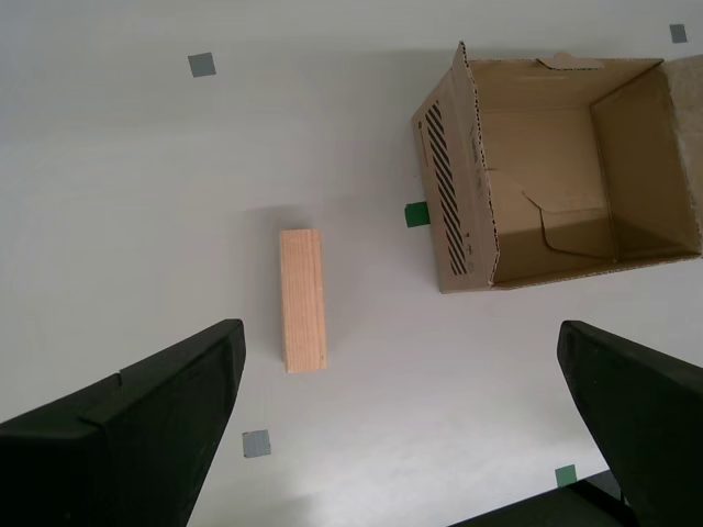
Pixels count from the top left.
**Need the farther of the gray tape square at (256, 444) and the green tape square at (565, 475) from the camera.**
the green tape square

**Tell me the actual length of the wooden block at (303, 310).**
approx. 12.4cm

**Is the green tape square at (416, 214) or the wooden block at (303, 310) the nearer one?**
the wooden block

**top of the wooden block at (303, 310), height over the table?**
approx. 5.8cm

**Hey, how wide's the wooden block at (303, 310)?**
approx. 3.7cm

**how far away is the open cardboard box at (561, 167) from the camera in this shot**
approx. 51.1cm

